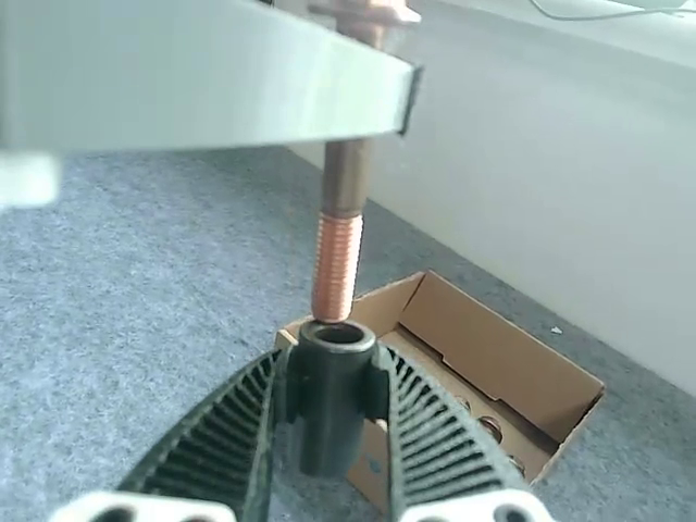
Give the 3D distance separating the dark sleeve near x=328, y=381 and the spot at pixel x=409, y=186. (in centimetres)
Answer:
50.1 centimetres
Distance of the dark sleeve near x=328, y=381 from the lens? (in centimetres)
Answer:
11.2 centimetres
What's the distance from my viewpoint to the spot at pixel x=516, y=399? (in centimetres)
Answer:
34.3 centimetres
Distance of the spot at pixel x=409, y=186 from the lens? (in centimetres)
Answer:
59.5 centimetres
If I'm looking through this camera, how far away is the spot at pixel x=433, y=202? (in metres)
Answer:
0.576 metres
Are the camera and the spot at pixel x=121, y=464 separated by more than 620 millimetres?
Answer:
No
